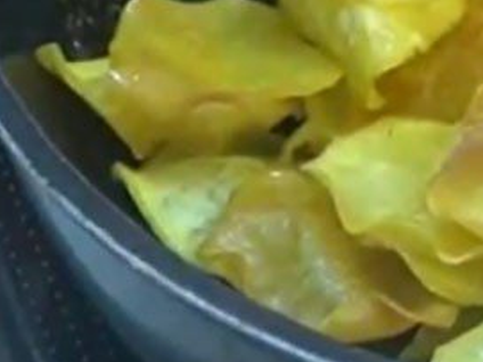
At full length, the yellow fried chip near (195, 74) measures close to 5.0 cm.
